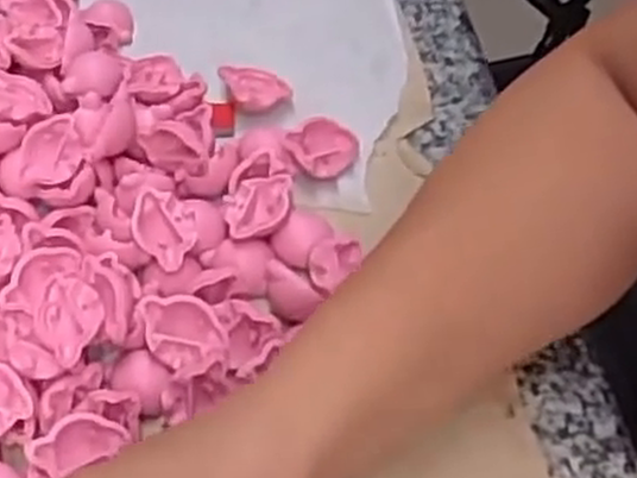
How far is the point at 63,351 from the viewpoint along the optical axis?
14.50 inches

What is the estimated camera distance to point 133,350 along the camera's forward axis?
0.394 metres

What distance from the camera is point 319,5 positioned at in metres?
0.512

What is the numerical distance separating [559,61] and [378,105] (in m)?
0.092

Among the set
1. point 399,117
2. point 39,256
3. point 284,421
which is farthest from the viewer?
point 399,117

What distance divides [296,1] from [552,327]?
229 millimetres

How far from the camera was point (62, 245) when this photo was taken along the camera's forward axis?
1.288 ft

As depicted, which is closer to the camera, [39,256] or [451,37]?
[39,256]

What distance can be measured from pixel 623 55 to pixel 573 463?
15.4cm

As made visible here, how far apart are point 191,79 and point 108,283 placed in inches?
5.22

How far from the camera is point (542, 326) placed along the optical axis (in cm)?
37.7

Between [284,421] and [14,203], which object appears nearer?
[284,421]

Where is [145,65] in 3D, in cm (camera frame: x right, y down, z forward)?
(-8.7, -8.7, 46.0)

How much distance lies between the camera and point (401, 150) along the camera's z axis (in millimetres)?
456

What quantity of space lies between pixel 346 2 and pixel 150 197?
17.3 cm

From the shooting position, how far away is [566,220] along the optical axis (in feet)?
1.178

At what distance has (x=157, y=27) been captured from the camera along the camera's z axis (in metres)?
0.496

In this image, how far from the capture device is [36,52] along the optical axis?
0.448 m

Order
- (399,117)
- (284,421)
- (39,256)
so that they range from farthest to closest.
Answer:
(399,117) → (39,256) → (284,421)

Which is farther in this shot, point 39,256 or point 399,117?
point 399,117

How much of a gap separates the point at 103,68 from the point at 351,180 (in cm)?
13.1

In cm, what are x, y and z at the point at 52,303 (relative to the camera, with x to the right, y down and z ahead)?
(-10.9, 2.7, 37.5)

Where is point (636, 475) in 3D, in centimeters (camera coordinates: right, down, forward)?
(11.0, 8.3, 38.1)
